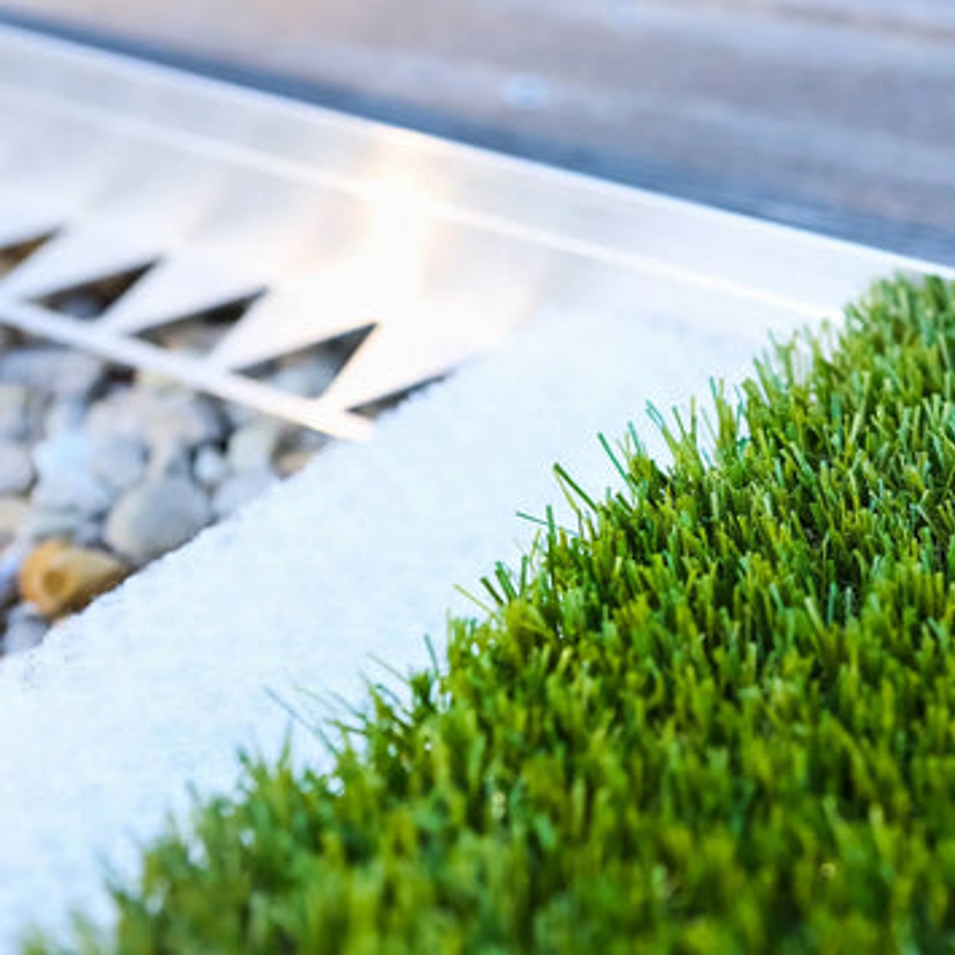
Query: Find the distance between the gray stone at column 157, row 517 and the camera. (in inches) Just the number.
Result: 22.7
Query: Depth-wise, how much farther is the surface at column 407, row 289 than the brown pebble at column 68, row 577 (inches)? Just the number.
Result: 3.3
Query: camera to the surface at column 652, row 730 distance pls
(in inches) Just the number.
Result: 17.1
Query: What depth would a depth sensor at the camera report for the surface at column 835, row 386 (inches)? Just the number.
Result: 20.8
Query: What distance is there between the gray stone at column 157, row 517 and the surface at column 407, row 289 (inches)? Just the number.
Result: 4.1
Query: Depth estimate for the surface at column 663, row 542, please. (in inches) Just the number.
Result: 19.0
